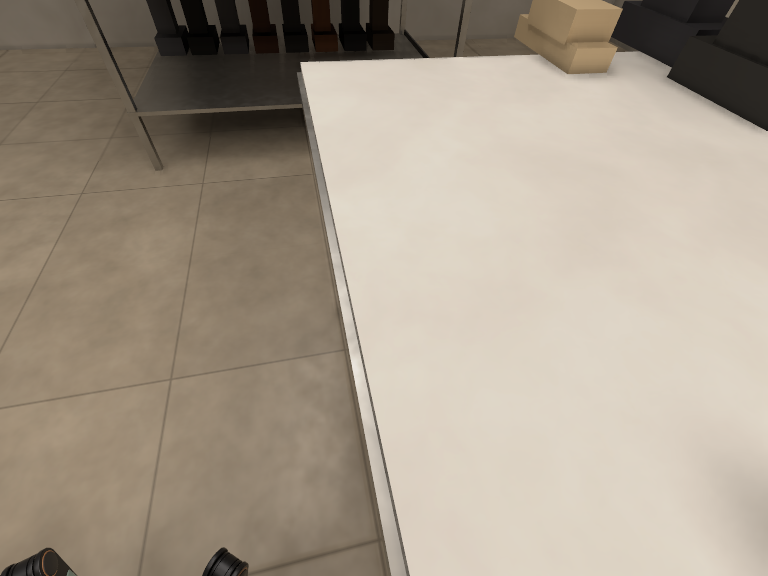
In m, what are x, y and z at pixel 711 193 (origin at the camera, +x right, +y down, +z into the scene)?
(0.471, -0.136, 0.530)

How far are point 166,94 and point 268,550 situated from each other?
6.609 feet

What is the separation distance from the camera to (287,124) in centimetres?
230.2

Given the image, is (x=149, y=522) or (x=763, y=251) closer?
(x=763, y=251)

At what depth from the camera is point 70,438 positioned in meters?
1.03

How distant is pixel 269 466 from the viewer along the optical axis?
3.299ft

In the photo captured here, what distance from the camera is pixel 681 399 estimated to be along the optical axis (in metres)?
0.32

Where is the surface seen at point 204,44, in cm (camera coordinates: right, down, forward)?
(-104.0, -141.1, 213.3)

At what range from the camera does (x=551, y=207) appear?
0.49 m

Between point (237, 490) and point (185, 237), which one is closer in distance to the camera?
point (237, 490)

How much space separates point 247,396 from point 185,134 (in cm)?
177.8

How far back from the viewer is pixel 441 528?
247mm

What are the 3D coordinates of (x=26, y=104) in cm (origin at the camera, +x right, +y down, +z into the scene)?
(-226.4, -116.2, 233.2)

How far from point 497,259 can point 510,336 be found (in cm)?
10.5

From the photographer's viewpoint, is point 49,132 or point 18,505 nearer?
point 18,505

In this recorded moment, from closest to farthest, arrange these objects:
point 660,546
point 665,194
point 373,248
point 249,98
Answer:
1. point 660,546
2. point 373,248
3. point 665,194
4. point 249,98

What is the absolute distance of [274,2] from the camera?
10.085ft

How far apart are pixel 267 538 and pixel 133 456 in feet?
1.45

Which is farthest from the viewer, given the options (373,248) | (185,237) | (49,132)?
(49,132)

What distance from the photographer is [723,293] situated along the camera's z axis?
1.315 ft

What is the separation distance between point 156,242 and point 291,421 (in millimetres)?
1023

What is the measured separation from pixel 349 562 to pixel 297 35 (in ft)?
8.44

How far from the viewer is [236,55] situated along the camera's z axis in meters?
2.22
